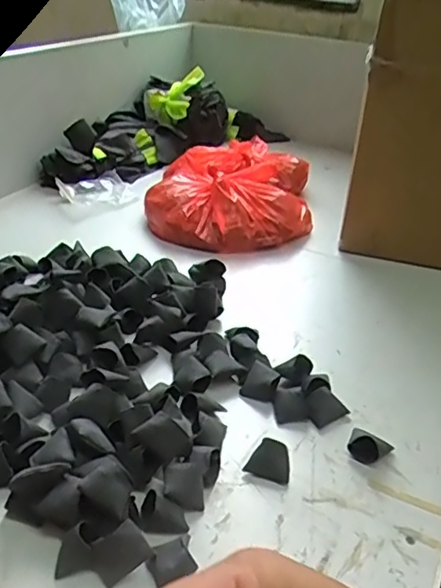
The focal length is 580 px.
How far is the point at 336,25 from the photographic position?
1361mm

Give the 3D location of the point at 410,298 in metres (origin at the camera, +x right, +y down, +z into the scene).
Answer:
(0.291, 0.007, 0.880)

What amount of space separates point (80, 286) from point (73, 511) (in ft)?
1.13

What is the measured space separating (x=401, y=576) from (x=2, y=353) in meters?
0.45

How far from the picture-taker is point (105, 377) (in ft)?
1.98

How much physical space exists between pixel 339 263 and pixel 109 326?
0.41 metres

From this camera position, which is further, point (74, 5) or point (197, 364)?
point (74, 5)

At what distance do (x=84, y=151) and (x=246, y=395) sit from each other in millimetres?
712

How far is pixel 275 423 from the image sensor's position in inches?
24.62

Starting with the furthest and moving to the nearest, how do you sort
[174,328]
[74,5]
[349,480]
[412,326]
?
1. [74,5]
2. [412,326]
3. [174,328]
4. [349,480]

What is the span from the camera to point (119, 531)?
46.2 cm

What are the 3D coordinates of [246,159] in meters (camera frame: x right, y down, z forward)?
(0.050, -0.262, 1.133)

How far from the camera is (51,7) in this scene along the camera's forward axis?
1752 millimetres

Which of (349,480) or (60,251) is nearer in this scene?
(349,480)

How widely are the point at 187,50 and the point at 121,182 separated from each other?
0.58 m

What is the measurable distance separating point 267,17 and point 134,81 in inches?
15.25

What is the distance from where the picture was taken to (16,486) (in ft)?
1.63

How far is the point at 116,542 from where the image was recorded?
460 millimetres

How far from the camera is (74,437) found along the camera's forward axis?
540 millimetres

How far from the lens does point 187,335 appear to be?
0.70 meters

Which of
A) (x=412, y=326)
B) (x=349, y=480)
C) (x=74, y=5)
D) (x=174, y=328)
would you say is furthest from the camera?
(x=74, y=5)

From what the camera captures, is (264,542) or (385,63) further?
(385,63)

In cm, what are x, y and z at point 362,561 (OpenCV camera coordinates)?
(12.2, 23.0, 48.6)
